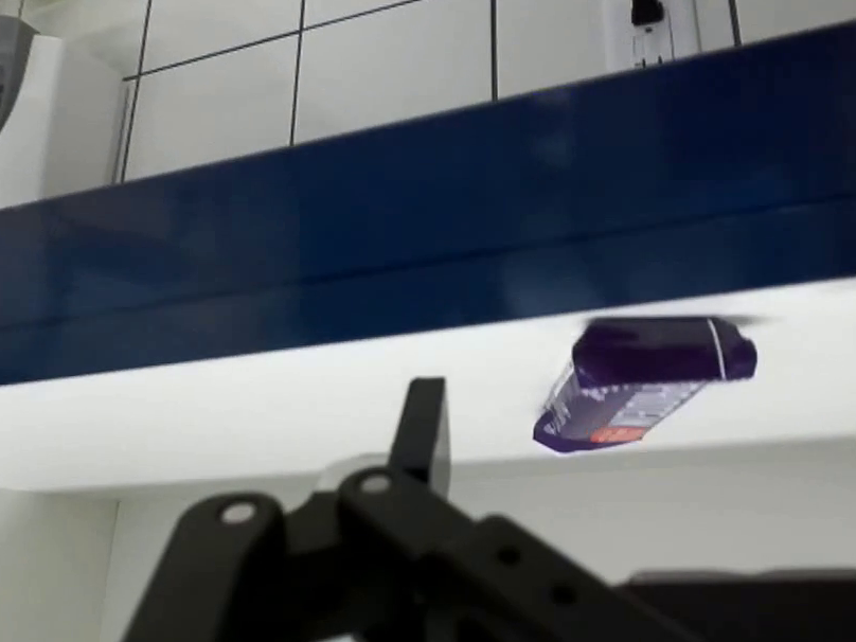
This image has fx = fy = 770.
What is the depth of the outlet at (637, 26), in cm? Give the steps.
Physical size ≈ 7.3 cm
Endpoints: (604, 31), (696, 19)
Size in the image = sqrt((696 - 604)^2 + (31 - 19)^2) = 93 px
Depth = focal length * physical size / size in the image = 770 * 7.3 / 93 = 60.4 cm
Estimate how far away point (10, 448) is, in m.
0.393
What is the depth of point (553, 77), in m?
0.646
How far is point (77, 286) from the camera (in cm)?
27.7
